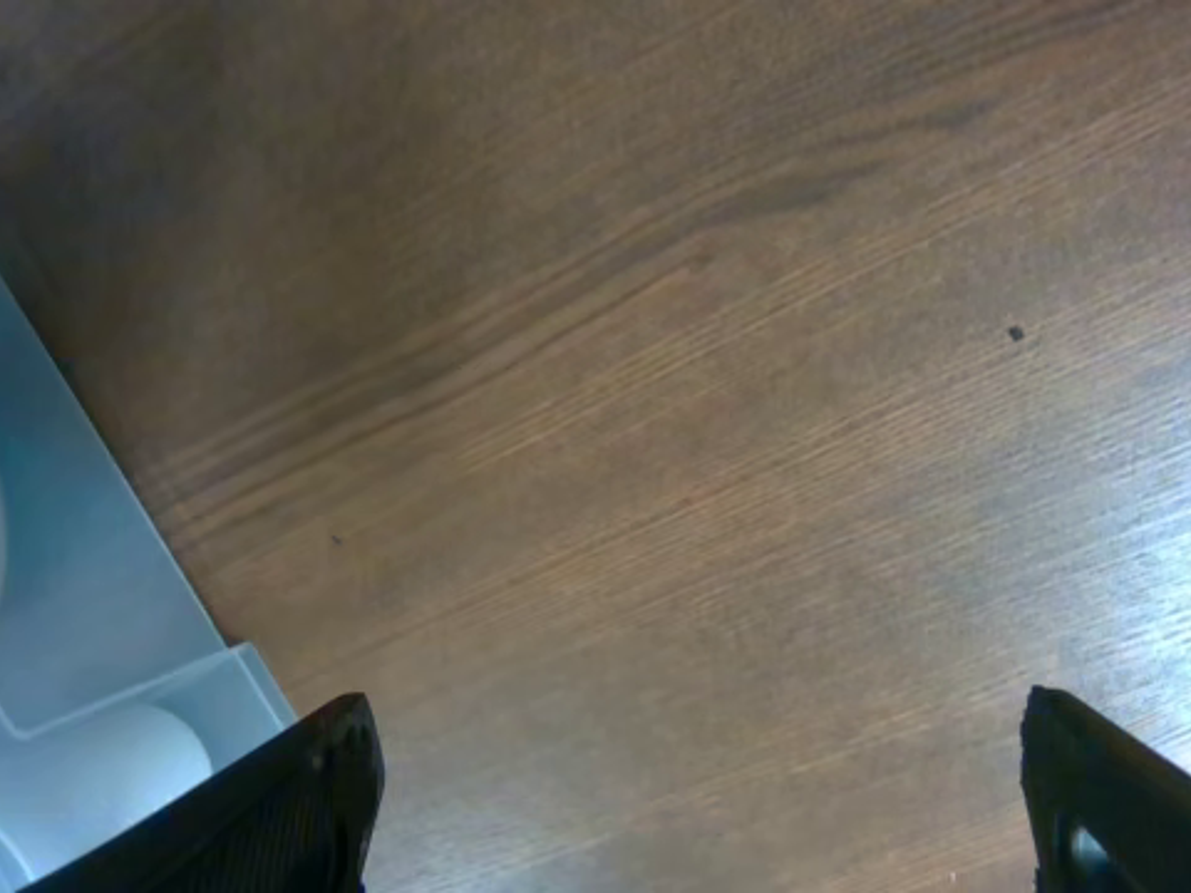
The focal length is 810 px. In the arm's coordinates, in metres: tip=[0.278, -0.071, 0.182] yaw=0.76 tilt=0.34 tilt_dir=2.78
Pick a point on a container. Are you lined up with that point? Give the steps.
Container: at (80, 698)
Spot straight below the gripper: (767, 477)
Gap right in the picture ≈ -0.290 m
Gap up in the picture ≈ -0.105 m
Picture right, in the arm's axes = (cos(yaw), sin(yaw)) = (cos(0.76), sin(0.76)) = (0.725, 0.689)
Picture up, in the arm's axes = (-sin(yaw), cos(yaw)) = (-0.689, 0.725)
Move = gap right * picture right + gap up * picture up = -0.290 * (0.725, 0.689) + (-0.105) * (-0.689, 0.725) = (-0.138, -0.276) m
Target = tip + move = (0.278, -0.071) + (-0.138, -0.276) = (0.140, -0.347) m
Length of the move = sqrt((-0.138)^2 + (-0.276)^2) = 0.309 m
Lined up (within 0.02 m)? 0.309 >= 0.02, so no
